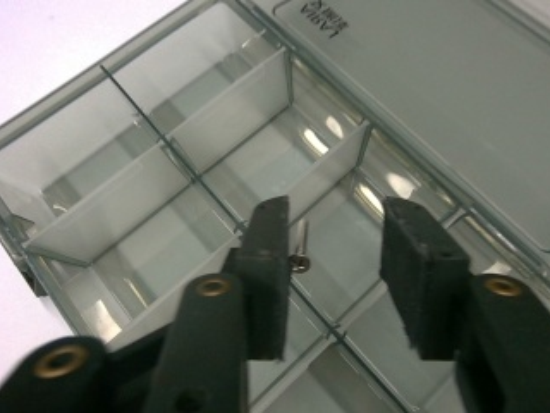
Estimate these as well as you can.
depth reading for the spot at pixel (372,52) - 184 millimetres.
the spot at pixel (0,47)/the spot at pixel (31,219) closer to camera - The spot at pixel (31,219).
camera range to the spot at pixel (320,310) - 161 millimetres.
the spot at pixel (380,222) z distance from camera - 171 millimetres.
3D dist the spot at pixel (320,310) to the spot at pixel (0,47) - 231 millimetres.
the spot at pixel (358,210) depth (from camera) - 174 millimetres.
the spot at pixel (334,86) distance from viewpoint - 151 millimetres.
